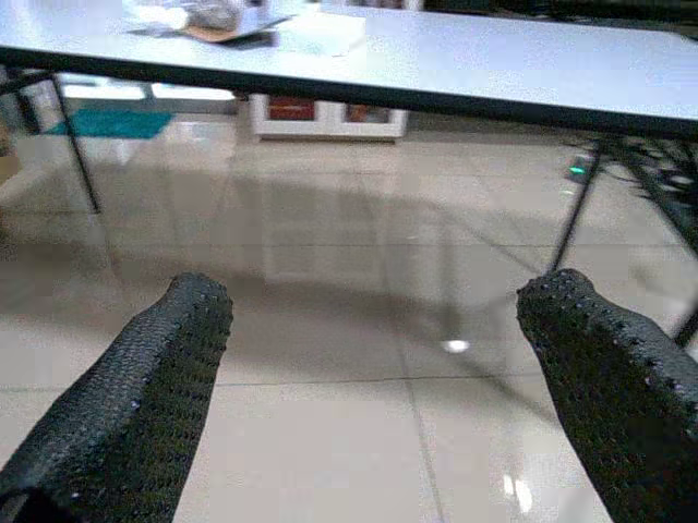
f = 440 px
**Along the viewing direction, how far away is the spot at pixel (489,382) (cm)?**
99.1cm

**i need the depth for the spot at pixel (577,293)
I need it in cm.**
8.7cm

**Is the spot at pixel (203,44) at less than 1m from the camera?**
Yes

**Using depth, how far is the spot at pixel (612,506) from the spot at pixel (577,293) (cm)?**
3.7cm

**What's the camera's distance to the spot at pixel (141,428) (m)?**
0.061m

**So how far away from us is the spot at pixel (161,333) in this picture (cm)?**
7.2cm

